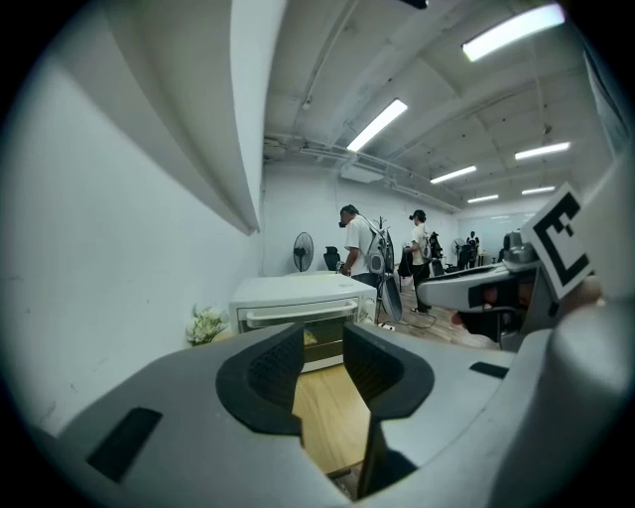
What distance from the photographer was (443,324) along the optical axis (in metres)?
1.707

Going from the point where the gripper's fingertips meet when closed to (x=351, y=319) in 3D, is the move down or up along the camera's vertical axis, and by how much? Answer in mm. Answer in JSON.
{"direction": "down", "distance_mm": 154}

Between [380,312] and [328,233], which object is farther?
[328,233]

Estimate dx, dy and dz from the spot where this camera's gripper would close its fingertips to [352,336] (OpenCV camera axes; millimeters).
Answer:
(16, 8, -11)

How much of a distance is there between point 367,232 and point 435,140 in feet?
10.461

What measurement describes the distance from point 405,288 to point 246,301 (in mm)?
4068

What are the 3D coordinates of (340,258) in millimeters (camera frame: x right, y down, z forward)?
(481, 137, 3442)

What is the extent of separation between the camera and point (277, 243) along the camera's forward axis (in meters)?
3.041

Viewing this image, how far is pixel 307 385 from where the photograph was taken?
35.0cm

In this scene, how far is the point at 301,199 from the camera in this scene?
319.8 centimetres

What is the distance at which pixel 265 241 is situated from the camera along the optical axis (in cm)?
296.7

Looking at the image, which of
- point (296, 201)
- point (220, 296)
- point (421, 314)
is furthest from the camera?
point (296, 201)

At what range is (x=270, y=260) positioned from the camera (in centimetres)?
298.9

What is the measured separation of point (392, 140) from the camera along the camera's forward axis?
2.517 metres

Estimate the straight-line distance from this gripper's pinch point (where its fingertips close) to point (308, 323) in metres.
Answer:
0.351

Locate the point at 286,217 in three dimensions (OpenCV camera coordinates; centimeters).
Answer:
(-72.0, -74.3, 310.0)

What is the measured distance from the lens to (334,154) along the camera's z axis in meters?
2.781

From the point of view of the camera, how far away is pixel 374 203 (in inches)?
149.45

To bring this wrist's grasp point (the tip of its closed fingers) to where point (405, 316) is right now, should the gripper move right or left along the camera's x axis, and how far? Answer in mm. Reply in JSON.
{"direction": "right", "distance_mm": 1374}

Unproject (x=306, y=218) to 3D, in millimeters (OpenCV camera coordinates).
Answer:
(-307, -744, 3228)

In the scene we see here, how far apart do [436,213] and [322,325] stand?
20.506ft

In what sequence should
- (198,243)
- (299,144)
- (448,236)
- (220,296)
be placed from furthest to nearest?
1. (448,236)
2. (299,144)
3. (220,296)
4. (198,243)

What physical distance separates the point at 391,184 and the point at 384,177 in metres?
0.342

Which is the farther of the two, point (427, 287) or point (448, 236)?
point (448, 236)

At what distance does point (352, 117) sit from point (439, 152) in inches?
99.68

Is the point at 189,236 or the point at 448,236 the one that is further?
the point at 448,236

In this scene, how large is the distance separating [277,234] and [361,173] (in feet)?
7.726
